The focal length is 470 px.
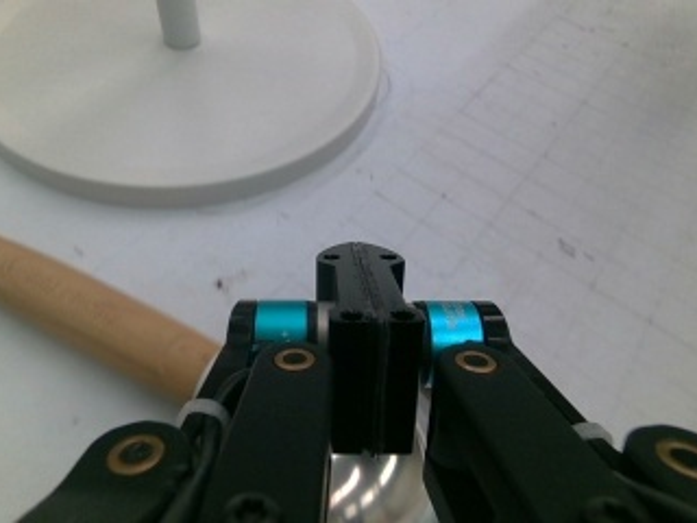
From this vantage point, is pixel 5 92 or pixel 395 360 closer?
pixel 395 360

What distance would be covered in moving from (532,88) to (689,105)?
9.2 centimetres

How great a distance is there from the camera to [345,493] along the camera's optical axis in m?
0.13

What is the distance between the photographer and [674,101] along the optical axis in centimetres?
28.6

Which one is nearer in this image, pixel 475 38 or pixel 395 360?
pixel 395 360

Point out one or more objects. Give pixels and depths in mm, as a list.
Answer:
- strainer handle (68,306): 143 mm

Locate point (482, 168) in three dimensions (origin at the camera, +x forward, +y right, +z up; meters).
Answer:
(0.231, 0.063, 0.044)

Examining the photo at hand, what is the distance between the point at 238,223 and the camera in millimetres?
192

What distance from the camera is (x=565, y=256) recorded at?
0.21m

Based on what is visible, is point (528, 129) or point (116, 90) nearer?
point (116, 90)

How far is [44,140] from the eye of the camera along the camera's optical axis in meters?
0.19

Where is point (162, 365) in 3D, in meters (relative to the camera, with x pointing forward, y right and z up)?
(0.136, -0.056, -0.031)

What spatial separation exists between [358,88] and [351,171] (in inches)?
1.92

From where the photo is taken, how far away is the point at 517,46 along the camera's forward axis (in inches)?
11.71

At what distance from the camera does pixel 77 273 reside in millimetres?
153

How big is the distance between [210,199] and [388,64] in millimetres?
140

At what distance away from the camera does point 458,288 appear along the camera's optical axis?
0.19 m

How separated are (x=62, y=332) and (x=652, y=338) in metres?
0.21
